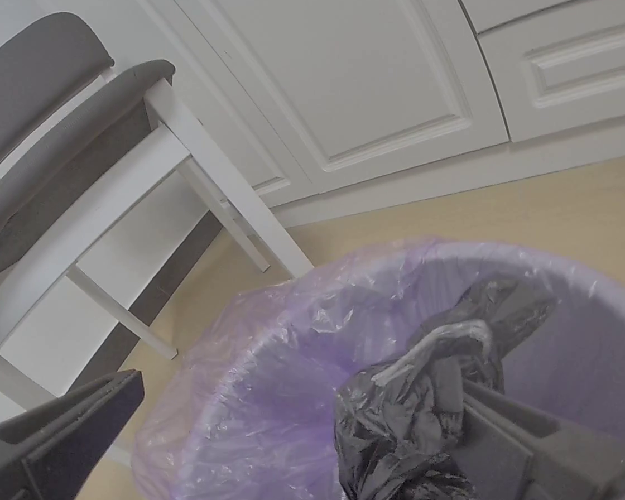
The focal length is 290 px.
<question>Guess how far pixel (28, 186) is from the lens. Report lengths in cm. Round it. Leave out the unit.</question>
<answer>16</answer>
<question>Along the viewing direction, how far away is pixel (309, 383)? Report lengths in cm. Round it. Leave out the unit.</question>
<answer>17</answer>
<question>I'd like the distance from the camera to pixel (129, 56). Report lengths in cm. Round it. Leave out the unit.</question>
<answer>51</answer>
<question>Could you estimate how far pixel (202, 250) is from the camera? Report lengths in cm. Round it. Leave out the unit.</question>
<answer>105</answer>
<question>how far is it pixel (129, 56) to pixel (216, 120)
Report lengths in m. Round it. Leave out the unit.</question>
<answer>0.28</answer>
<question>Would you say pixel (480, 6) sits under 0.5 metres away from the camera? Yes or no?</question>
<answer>yes</answer>
